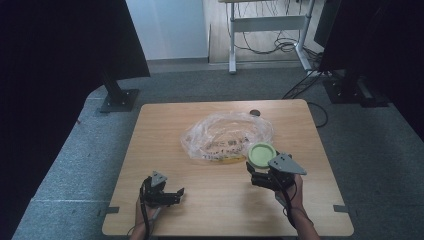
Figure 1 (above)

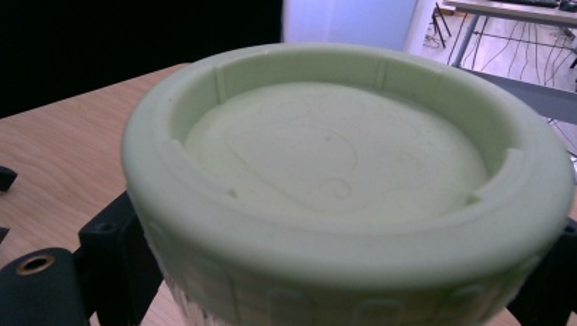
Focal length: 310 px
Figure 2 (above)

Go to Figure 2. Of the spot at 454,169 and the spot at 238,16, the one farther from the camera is the spot at 238,16.
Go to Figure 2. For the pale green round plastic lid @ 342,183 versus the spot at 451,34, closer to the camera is the pale green round plastic lid @ 342,183.
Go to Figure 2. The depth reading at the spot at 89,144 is 40 cm.
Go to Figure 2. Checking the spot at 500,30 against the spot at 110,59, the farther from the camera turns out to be the spot at 500,30.
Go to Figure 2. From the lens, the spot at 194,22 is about 140 cm away.
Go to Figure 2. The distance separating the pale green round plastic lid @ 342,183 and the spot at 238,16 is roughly 172 cm.
